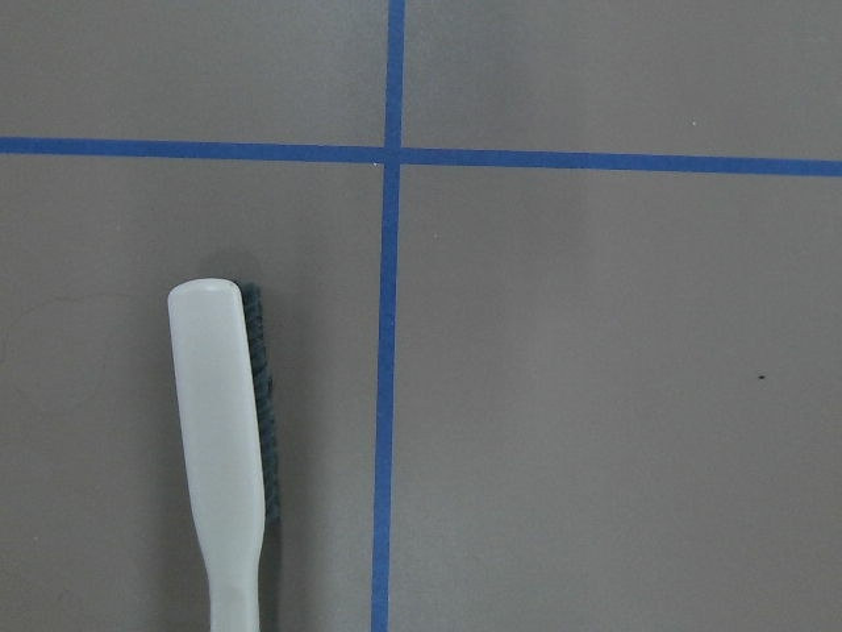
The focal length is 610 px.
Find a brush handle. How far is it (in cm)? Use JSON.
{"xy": [215, 387], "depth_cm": 31.7}
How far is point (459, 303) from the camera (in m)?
0.371
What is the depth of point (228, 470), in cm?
31.4
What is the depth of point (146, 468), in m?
0.364
